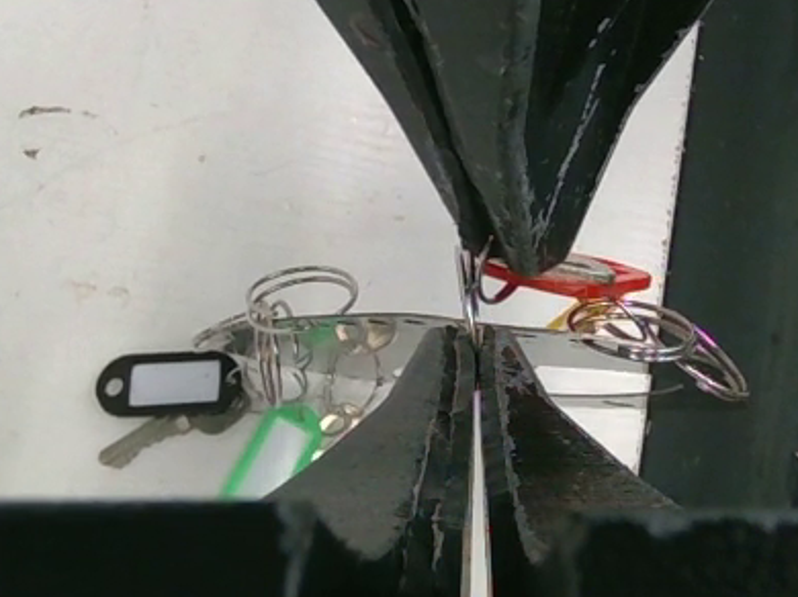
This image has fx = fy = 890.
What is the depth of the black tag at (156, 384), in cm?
30.5
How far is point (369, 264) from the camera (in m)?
0.32
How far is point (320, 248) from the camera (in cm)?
31.7
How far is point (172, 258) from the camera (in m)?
0.31
